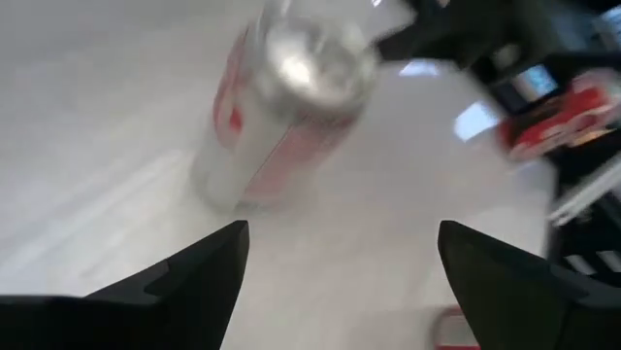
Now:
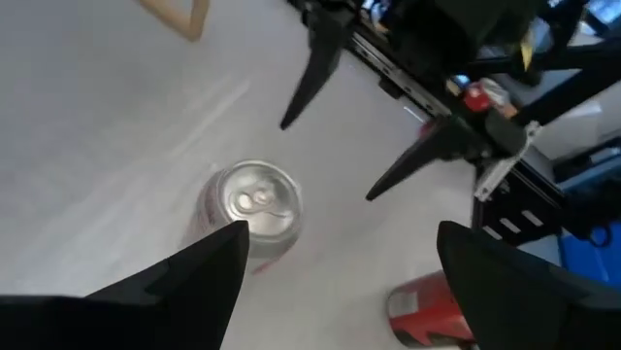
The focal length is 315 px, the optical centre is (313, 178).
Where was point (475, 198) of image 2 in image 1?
[549, 223]
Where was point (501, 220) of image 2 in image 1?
[568, 256]
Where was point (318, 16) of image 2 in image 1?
moved
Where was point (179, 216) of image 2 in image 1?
[194, 157]
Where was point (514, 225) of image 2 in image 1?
[589, 264]
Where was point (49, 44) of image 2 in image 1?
out of view
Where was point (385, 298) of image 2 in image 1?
[433, 319]
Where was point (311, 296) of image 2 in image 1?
[343, 296]
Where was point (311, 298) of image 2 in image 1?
[342, 299]
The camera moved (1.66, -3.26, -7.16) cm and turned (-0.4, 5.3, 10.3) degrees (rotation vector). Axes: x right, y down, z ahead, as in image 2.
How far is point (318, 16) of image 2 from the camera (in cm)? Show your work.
Same point in image 1: it moved, so can't triangulate
Depth by eye ≈ 20.6 cm
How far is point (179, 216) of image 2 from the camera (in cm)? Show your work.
Same point in image 1: (194, 157)
Lens distortion: small
Corrected for the turn = (194, 157) rotated by (0.4, -5.3, -10.3) degrees = (157, 179)
Shift in y = 179 - 216 = -37 px
Pixels from centre = 179 - 178 = 1 px
Depth = (focal length × move down - pixels from centre × move ahead) / shift = (315 × (-3.26) - 1 × (-7.16)) / (-37) = (-1026.9 - (-7.16)) / (-37) = -1019.74 / (-37) = 27.6 cm
